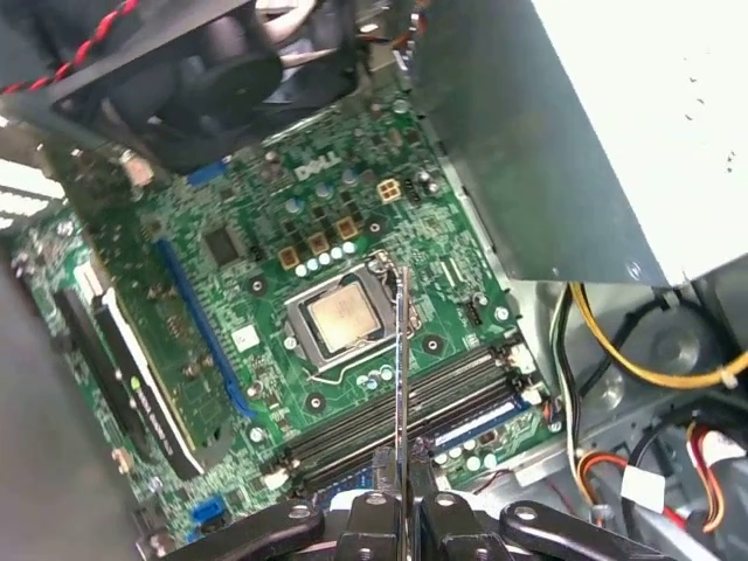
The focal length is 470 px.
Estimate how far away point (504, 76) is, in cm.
16.0
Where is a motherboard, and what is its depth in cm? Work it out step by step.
Position in the image: (216, 303)
Edge pixels: (68, 358), (488, 266)
Size in pixels = sqrt((488 - 68)^2 + (358 - 266)^2) = 430 px
True size: about 24.9 cm
Depth = focal length * true size / size in pixels = 470 * 24.9 / 430 = 27.2 cm
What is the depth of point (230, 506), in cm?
26.8
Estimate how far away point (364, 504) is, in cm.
11.0
